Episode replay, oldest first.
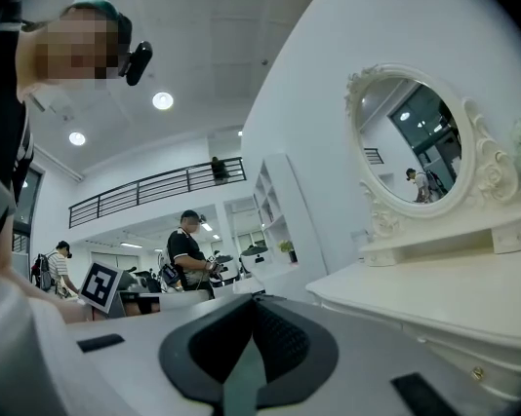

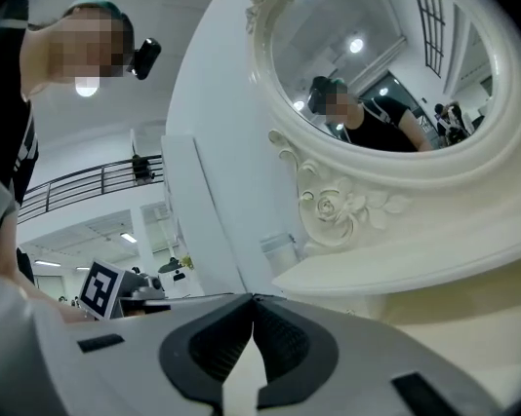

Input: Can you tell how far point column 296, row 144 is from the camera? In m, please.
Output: 0.30 meters
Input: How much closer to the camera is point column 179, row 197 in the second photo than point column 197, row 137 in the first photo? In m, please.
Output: 3.64 meters
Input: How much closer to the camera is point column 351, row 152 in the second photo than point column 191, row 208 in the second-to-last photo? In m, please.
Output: 3.14 meters
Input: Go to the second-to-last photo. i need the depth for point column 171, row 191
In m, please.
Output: 3.53 meters
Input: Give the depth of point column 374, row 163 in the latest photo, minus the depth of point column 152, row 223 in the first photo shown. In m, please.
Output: -3.24 meters
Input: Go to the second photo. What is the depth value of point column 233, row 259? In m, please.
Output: 0.87 meters
